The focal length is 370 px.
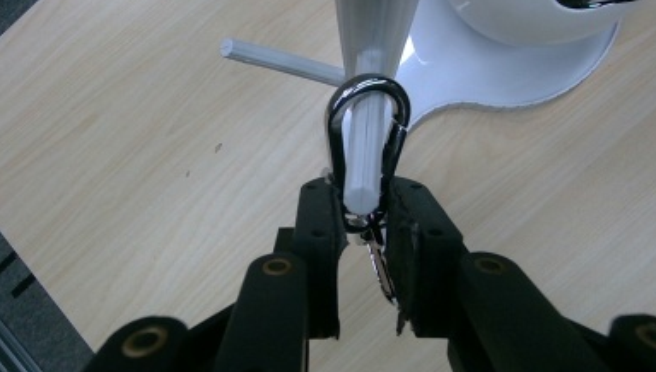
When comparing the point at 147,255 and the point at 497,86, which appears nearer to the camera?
the point at 497,86

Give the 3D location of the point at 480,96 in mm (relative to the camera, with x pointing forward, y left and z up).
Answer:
(273, -114, 67)

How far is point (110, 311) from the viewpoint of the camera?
308 millimetres

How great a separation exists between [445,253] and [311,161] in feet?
0.75

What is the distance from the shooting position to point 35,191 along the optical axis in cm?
31.5

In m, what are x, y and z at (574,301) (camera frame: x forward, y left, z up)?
(0.277, -0.186, -0.087)

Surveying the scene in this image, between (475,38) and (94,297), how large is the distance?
368mm

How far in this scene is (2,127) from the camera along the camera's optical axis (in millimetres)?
318

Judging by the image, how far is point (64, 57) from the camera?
0.31m

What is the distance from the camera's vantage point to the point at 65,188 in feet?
1.03

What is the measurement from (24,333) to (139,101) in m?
1.04

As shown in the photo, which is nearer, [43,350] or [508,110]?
[508,110]

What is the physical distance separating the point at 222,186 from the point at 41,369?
1.07 meters

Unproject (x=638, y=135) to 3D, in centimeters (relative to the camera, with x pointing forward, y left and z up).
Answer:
(27.6, -23.5, 3.8)

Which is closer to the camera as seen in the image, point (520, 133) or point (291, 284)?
point (291, 284)

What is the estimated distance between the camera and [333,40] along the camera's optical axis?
0.30 metres

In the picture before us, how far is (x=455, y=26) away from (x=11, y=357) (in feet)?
4.29

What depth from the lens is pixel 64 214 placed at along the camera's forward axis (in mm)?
313

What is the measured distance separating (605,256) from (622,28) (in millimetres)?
175

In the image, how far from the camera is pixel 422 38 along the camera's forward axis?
278mm

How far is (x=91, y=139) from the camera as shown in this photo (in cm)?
31.2

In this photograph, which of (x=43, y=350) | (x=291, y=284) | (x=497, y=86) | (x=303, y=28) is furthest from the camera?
(x=43, y=350)

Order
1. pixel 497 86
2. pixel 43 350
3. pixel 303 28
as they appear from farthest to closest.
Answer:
pixel 43 350
pixel 303 28
pixel 497 86
